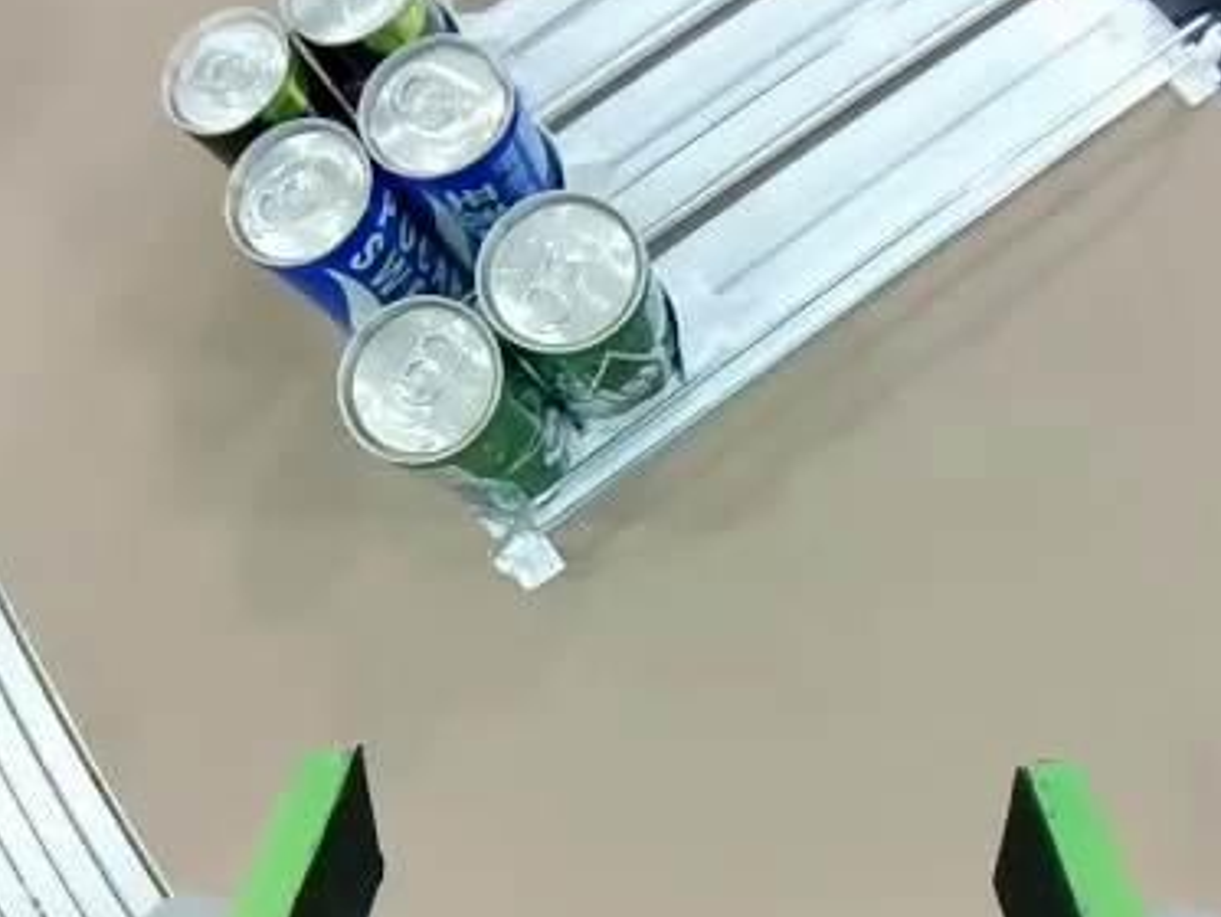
Drawing a vertical line through the green can at (564, 280), how many of the blue-and-white can at (319, 214) and the green can at (564, 280) lie strictly to its left in the picture: one or none?
=> One.
If the camera were level and pointing due south, would the blue-and-white can at (319, 214) be toward the east or west?
=> East.
